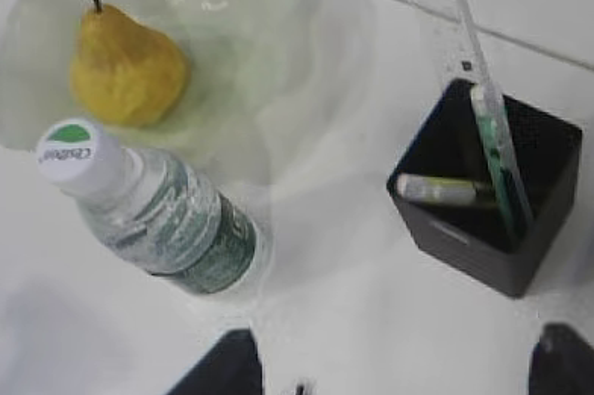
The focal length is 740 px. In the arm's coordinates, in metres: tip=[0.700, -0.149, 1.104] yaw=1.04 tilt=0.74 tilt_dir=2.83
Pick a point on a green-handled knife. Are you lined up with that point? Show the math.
Green-handled knife: pixel (496, 161)
Going straight down, the gripper lands at: (492, 391)
Offset right in the image ≈ 0.012 m
Offset up in the image ≈ 0.116 m
Image right, in the arm's axes = (cos(yaw), sin(yaw)) = (cos(1.04), sin(1.04)) = (0.506, 0.862)
Image up, in the arm's axes = (-sin(yaw), cos(yaw)) = (-0.862, 0.506)
Move = offset right × image right + offset up × image up = 0.012 × (0.506, 0.862) + 0.116 × (-0.862, 0.506) = (-0.094, 0.069) m
Goal = tip + move = (0.700, -0.149) + (-0.094, 0.069) = (0.606, -0.080) m
Length of the move = √((-0.094)² + 0.069²) = 0.117 m
Lined up (within 0.02 m)? 0.117 ≥ 0.02, so no
